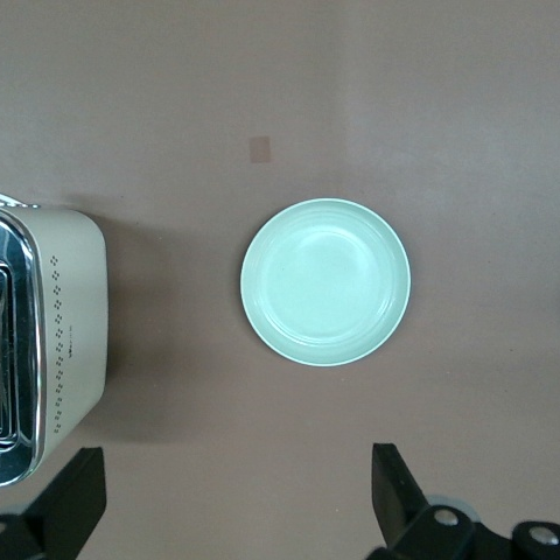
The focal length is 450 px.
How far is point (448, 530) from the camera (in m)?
0.099
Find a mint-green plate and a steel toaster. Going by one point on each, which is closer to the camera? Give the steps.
Mint-green plate: at (327, 277), depth ≈ 54.4 cm
Steel toaster: at (0, 282), depth ≈ 36.4 cm
Depths: 36.4 < 54.4
Closer to the camera: steel toaster
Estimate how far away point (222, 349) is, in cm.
56.2
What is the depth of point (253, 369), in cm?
56.6
